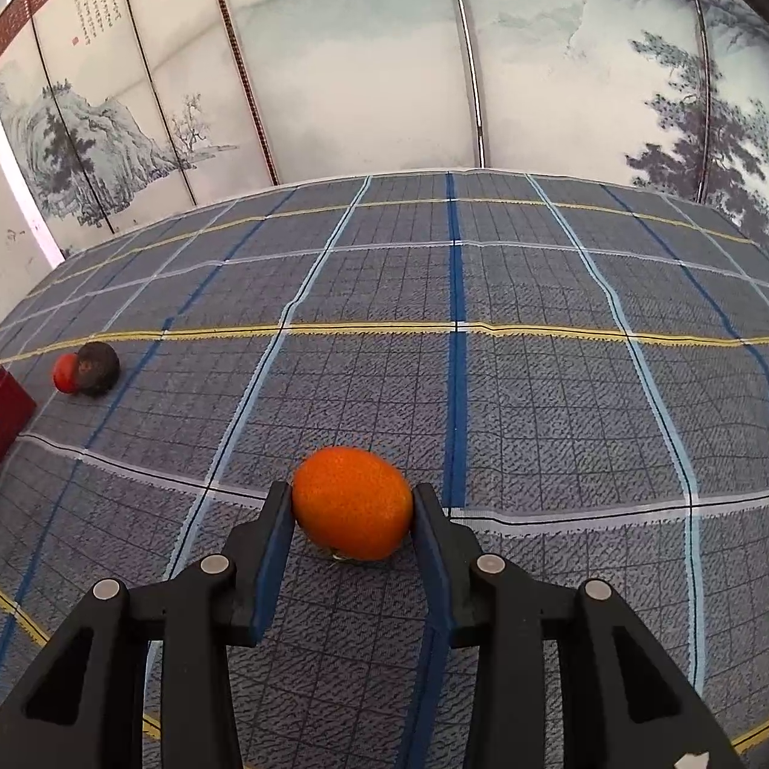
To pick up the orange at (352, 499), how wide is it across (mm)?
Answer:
36
